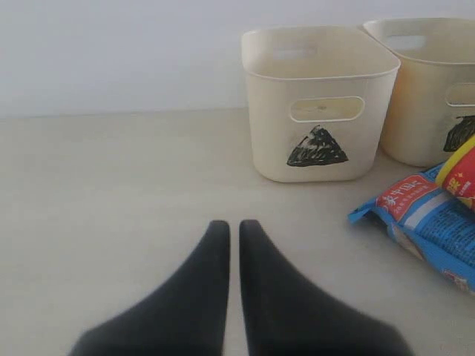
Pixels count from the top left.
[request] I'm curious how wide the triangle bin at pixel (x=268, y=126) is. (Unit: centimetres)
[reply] About 15.6 centimetres across.
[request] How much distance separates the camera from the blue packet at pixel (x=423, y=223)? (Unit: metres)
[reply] Roughly 0.315 metres.
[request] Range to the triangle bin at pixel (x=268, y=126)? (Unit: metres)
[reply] Its depth is about 0.418 metres.
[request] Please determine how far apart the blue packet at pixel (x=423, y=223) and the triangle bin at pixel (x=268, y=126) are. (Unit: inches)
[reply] About 7.3 inches, straight-line.
